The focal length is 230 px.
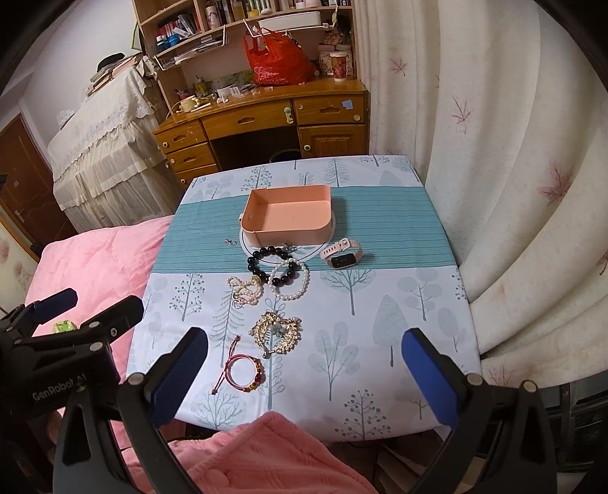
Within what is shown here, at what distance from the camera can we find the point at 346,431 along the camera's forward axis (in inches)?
10.27

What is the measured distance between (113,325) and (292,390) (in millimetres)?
278

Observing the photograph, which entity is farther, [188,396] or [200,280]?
[200,280]

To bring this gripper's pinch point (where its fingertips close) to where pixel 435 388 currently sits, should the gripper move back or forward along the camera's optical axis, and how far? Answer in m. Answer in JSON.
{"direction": "back", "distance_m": 0.055}

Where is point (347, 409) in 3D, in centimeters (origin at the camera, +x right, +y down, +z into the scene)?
(6.1, 21.2, 28.0)

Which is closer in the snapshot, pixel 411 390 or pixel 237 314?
pixel 411 390

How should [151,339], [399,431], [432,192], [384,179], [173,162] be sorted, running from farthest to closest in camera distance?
[173,162] > [384,179] > [432,192] > [151,339] > [399,431]

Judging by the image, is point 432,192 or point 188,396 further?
point 432,192

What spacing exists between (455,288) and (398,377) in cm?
19.0

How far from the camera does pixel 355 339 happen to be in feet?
1.107

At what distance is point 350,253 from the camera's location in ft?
1.340

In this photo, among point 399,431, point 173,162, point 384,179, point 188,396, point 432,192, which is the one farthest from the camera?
point 173,162

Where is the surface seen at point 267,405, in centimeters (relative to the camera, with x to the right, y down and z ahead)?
(-5.6, 21.5, 29.7)

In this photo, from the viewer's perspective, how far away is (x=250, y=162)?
1.555m

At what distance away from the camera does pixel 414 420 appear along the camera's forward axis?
0.824 feet

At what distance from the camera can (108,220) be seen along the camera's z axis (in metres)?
1.382

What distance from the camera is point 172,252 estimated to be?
1.629ft

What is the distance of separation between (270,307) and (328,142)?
0.991 m

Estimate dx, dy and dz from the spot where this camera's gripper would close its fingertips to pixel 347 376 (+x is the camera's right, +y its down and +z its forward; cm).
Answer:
(6.2, 13.2, 17.9)

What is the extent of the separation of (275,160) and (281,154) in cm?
8.9

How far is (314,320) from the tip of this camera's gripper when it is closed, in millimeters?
243

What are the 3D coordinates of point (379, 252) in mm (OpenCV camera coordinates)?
(139, -16, 419)

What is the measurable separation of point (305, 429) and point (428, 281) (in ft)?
1.038

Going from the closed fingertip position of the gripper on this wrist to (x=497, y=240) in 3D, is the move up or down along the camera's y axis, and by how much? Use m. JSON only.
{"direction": "up", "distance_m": 0.067}

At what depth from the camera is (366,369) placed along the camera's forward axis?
12.17 inches

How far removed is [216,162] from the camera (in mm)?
1208

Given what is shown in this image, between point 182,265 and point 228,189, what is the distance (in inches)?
9.83
